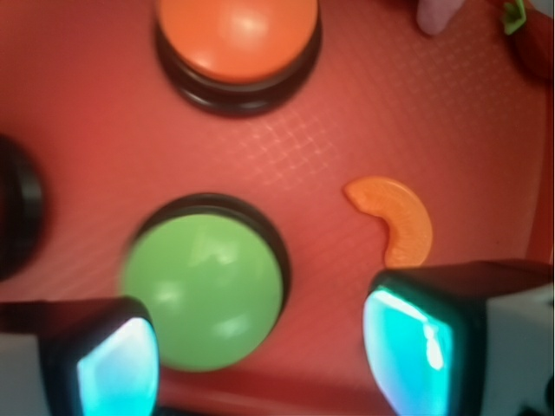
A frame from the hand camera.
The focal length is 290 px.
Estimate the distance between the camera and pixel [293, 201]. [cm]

Its depth is about 15.7 cm.

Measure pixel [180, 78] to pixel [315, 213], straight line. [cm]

9.8 cm or so.

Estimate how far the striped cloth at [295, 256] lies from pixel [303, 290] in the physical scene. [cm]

I can't find the striped cloth in this picture.

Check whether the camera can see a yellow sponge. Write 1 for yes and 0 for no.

0

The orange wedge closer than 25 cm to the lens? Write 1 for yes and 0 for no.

1

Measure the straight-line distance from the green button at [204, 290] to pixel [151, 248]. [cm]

Roughly 2.9 cm in a straight line.

